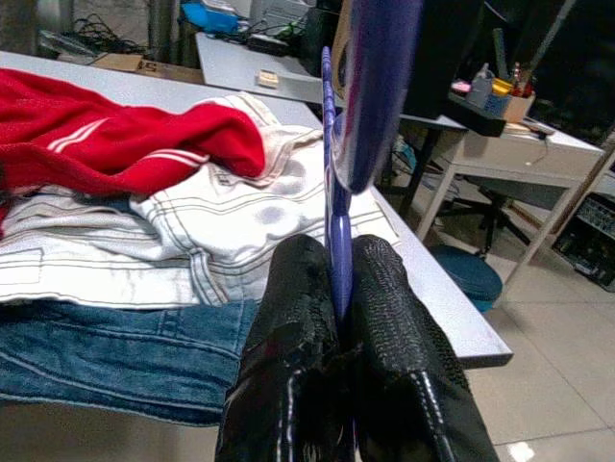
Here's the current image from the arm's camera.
From the camera's viewpoint, the closer of pixel <308, 192> and pixel <351, 261> is pixel <351, 261>.
From the camera's viewpoint, the closer of pixel <398, 67> and pixel <199, 191> is pixel <398, 67>.
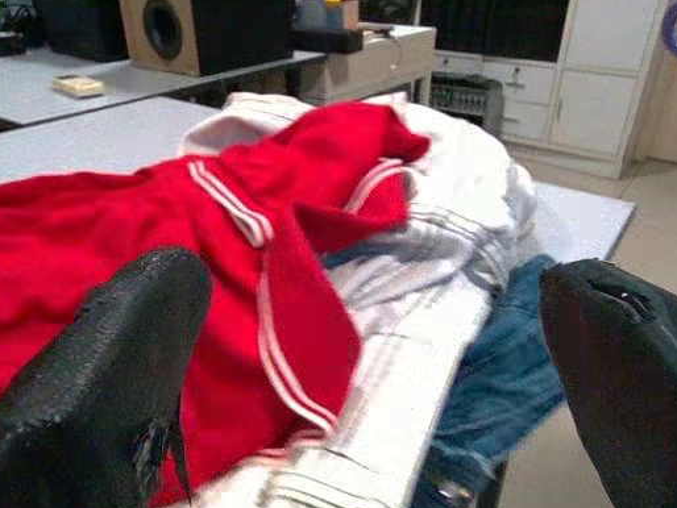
From the camera's viewpoint, the closer of pixel <28, 273> and pixel <140, 437> is pixel <140, 437>.
From the camera's viewpoint, the closer of pixel <82, 373> and pixel <448, 223> is pixel <82, 373>.
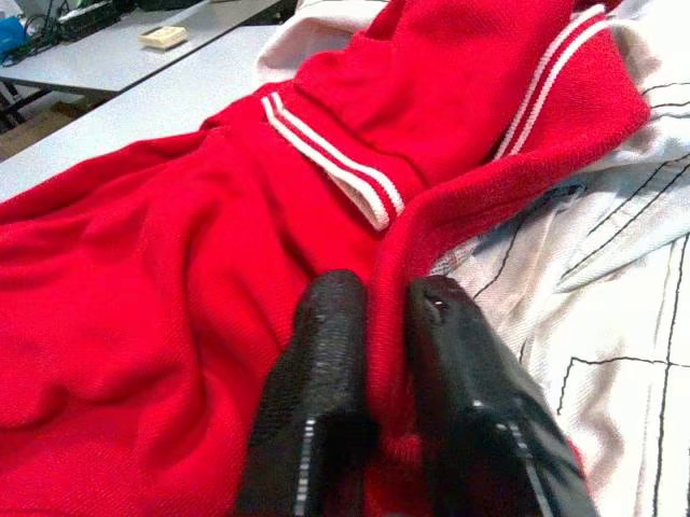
From the camera's viewpoint, the closer of pixel <181, 54> and pixel <658, 53> is pixel <658, 53>.
From the camera's viewpoint, the closer of pixel <479, 251> and pixel <199, 164> is pixel <479, 251>.
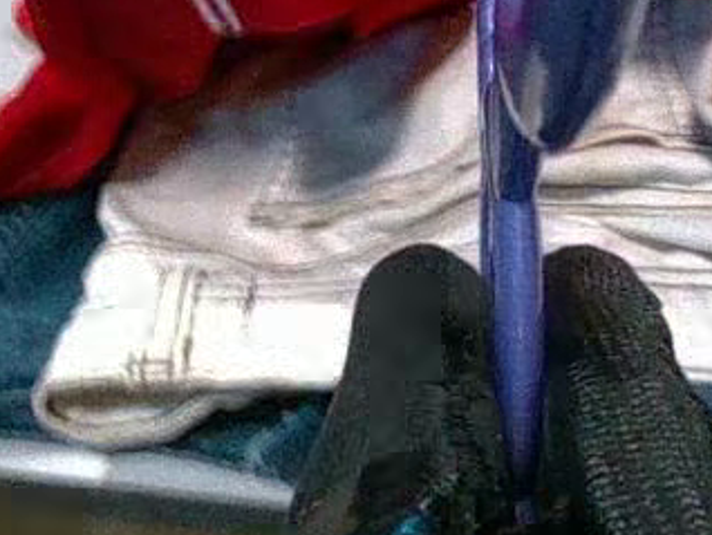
From the camera's viewpoint, the closer of pixel <460, 63> and pixel <520, 439> is pixel <520, 439>.
From the camera's viewpoint, the closer of pixel <386, 126> and pixel <233, 406> is pixel <233, 406>.
